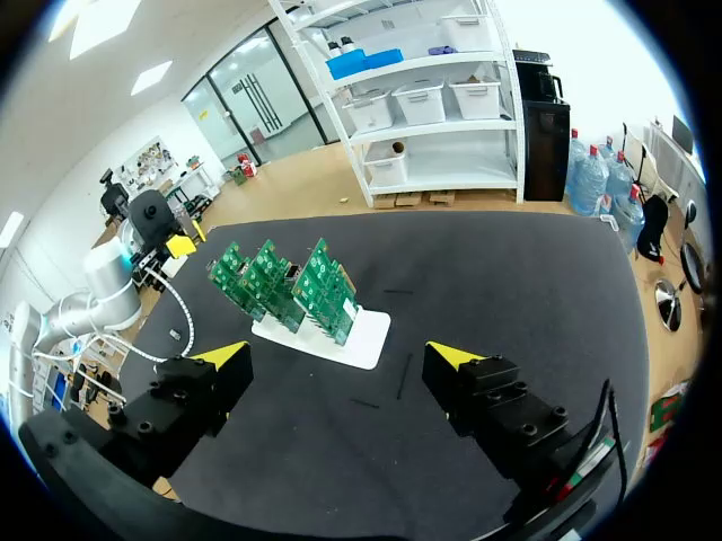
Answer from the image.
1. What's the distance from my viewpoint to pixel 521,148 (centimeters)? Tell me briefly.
From where the picture was taken, pixel 521,148 is about 98.9 cm away.
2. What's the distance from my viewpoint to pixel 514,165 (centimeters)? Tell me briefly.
From where the picture was taken, pixel 514,165 is about 128.8 cm away.
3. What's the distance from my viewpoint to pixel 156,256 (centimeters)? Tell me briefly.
From where the picture was taken, pixel 156,256 is about 27.6 cm away.
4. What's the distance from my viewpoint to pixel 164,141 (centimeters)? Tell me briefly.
From where the picture was taken, pixel 164,141 is about 282.1 cm away.
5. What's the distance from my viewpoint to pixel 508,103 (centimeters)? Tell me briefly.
From where the picture was taken, pixel 508,103 is about 95.8 cm away.
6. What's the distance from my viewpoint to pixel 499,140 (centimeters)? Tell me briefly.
From where the picture was taken, pixel 499,140 is about 136.4 cm away.
